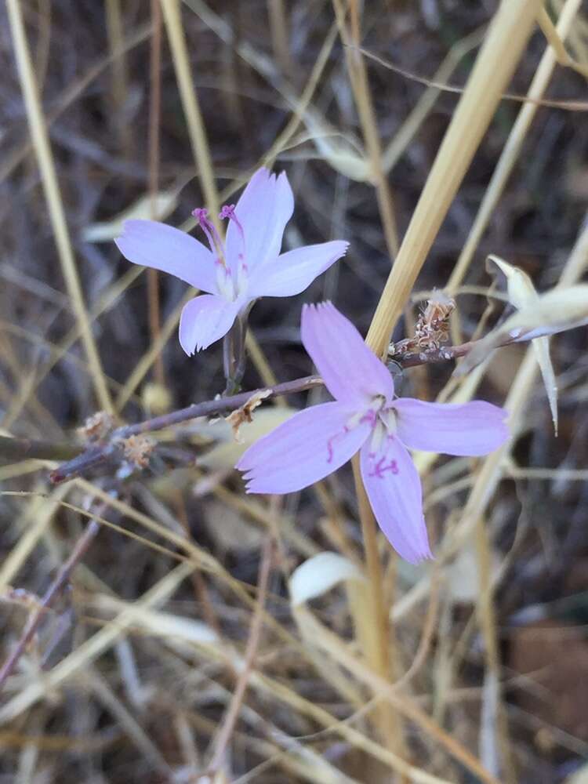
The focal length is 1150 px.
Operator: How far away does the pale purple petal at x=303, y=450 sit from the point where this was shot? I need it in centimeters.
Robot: From the lens, the pale purple petal at x=303, y=450 is about 9.1 cm away.
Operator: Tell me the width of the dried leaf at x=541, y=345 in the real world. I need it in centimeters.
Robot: The true width of the dried leaf at x=541, y=345 is 0.3 cm.
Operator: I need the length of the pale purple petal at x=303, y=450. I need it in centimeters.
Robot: Taking its longest dimension, the pale purple petal at x=303, y=450 measures about 1.0 cm.
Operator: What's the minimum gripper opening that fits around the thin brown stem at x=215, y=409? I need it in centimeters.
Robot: The thin brown stem at x=215, y=409 has a width of 0.1 cm.
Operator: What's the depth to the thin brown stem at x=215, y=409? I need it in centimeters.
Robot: The thin brown stem at x=215, y=409 has a depth from the camera of 9.7 cm.
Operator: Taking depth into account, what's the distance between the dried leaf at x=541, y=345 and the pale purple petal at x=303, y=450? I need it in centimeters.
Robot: Measured in 3D, the distance from the dried leaf at x=541, y=345 to the pale purple petal at x=303, y=450 is 2.1 cm.
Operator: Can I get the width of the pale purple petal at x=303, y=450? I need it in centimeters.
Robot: The physical width of the pale purple petal at x=303, y=450 comes out to 0.5 cm.
